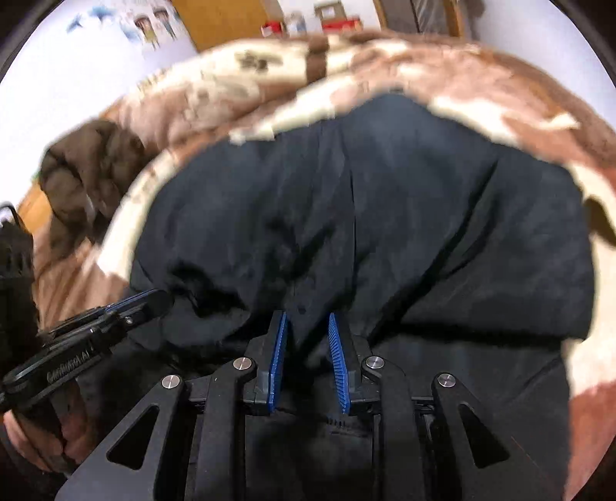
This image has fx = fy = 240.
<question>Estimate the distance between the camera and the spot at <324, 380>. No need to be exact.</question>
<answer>0.13 meters</answer>
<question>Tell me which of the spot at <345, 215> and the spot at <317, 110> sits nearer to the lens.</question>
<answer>the spot at <345, 215></answer>
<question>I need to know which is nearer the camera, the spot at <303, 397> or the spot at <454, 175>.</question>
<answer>the spot at <454, 175></answer>
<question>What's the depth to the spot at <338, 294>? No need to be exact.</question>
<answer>0.12 meters</answer>
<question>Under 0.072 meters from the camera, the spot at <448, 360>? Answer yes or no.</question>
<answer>no</answer>
